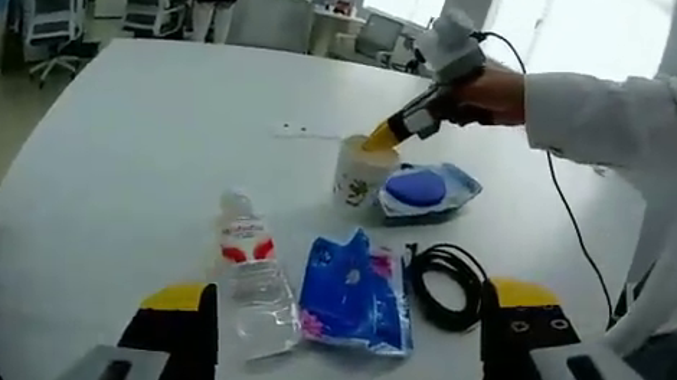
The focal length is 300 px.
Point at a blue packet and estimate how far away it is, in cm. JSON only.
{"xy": [355, 305], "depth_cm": 25.8}
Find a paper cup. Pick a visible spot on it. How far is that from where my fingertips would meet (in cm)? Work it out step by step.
Where the fingertips would meet: pixel (343, 270), depth ≈ 12.4 cm
Paper cup: pixel (363, 170), depth ≈ 33.8 cm
Forward = object depth - fingertip depth = 33.8 - 12.4 = 21.4 cm
Right of the fingertips ≈ 1.9 cm
Down from the fingertips ≈ -3.1 cm
Total distance = √(forward² + right² + down²) = √(21.4² + 1.9² + (-3.1)²) = 21.7 cm
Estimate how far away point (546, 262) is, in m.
0.417
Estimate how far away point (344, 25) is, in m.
3.381
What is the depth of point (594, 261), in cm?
45.5
